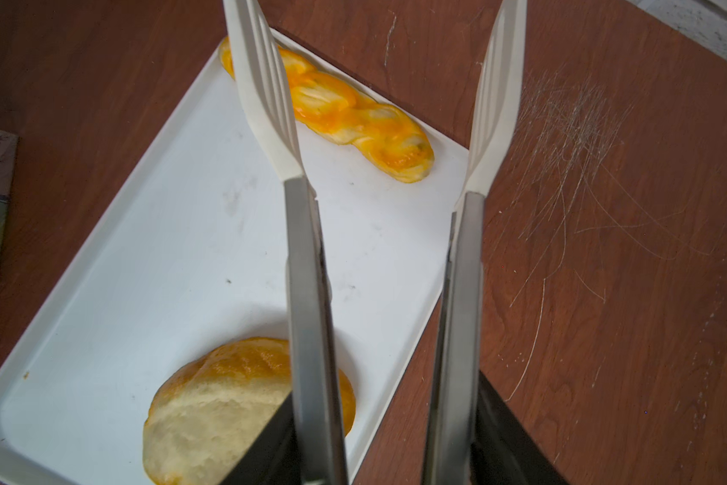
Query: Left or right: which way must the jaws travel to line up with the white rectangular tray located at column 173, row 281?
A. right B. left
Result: B.
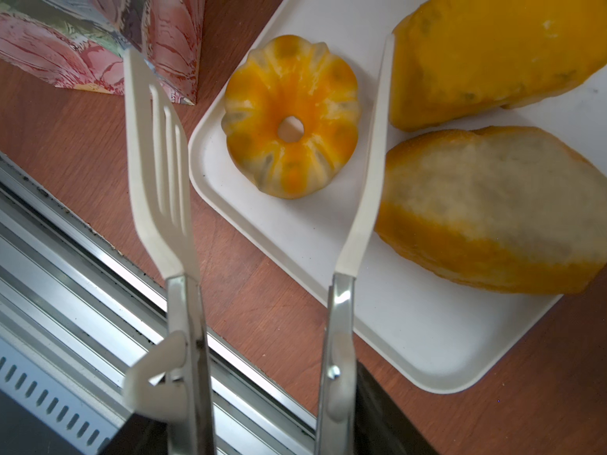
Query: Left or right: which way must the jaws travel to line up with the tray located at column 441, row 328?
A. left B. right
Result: B.
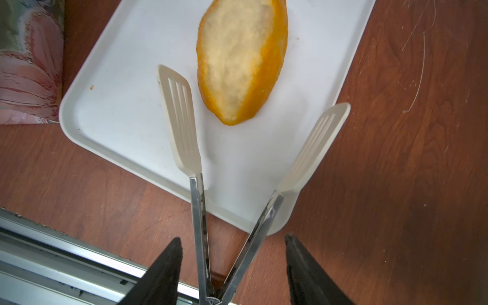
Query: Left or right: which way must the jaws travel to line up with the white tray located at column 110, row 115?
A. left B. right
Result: A.
